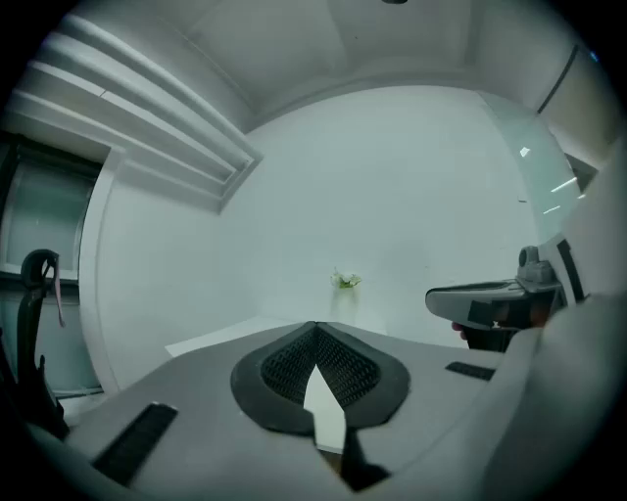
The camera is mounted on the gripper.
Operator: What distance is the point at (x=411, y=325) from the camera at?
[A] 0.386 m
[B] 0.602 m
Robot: B
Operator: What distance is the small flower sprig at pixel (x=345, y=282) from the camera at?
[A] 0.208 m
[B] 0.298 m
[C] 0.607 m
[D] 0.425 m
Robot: C
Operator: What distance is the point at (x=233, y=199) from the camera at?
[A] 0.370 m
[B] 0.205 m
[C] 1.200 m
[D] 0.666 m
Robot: C
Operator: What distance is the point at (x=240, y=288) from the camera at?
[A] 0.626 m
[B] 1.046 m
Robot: B
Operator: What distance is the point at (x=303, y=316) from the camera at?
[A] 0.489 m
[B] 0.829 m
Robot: B
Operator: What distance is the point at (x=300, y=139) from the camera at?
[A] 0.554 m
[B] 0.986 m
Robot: B
